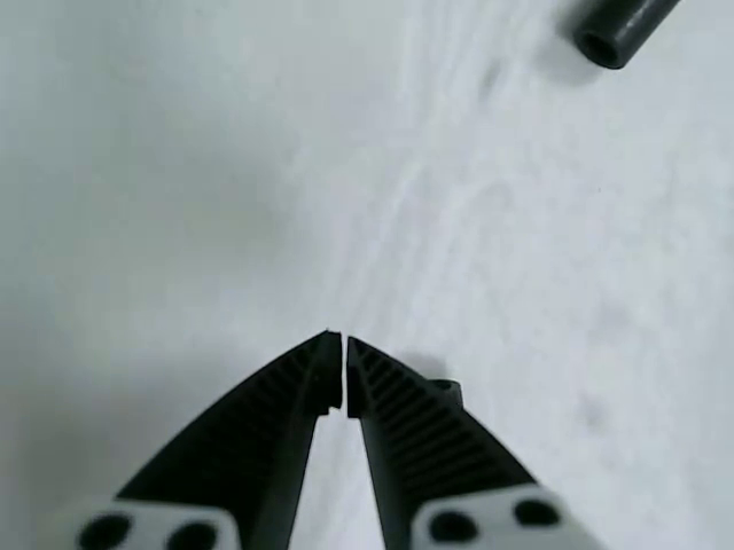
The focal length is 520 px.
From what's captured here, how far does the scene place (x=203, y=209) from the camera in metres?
0.172

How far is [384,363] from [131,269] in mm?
102

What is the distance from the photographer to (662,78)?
161 mm

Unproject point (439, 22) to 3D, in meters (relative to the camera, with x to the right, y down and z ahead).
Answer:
(0.022, -0.080, 0.164)

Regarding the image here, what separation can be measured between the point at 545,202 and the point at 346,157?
0.214ft

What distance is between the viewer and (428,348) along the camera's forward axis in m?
0.170

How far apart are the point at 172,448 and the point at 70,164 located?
12.5 centimetres

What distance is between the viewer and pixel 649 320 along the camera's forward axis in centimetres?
16.5

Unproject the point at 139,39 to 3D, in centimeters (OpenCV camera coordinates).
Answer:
(-7.5, -7.7, 17.0)

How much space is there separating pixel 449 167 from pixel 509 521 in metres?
0.115

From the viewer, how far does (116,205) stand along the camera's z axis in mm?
174

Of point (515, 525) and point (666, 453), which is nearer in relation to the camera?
point (515, 525)

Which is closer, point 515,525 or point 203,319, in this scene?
point 515,525

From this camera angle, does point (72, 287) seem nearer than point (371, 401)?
No

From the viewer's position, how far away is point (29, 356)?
179mm

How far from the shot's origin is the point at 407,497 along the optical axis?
0.272 feet

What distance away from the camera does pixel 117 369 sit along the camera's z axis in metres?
0.177
